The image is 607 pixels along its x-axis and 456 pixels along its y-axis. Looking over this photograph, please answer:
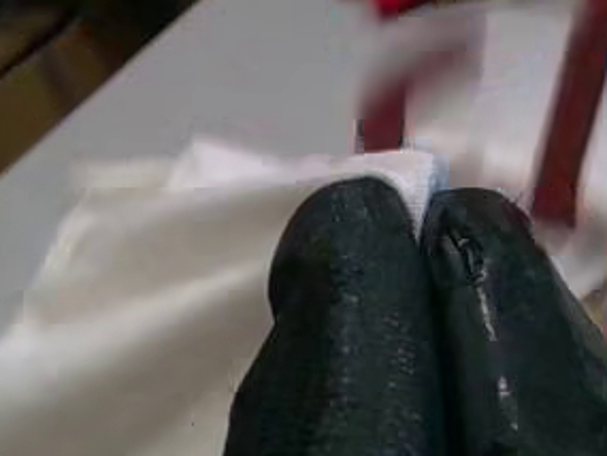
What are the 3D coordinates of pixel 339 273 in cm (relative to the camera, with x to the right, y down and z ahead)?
(0.3, 0.4, 7.6)

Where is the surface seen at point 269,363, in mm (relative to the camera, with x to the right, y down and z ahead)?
(-3, 11, 73)

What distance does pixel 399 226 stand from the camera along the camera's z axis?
8.6 cm

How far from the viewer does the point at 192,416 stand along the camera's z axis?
5.05 inches

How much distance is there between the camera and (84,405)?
13.0 centimetres

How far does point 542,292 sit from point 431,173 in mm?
33

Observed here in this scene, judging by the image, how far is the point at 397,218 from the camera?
87mm

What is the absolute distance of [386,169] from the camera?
105 millimetres

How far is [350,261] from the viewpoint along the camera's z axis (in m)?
0.078

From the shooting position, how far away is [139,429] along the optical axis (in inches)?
5.04

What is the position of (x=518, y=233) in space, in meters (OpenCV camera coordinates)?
(0.021, 0.001, 0.082)

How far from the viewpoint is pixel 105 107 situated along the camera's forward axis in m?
0.721

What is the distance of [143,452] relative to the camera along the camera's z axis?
127mm
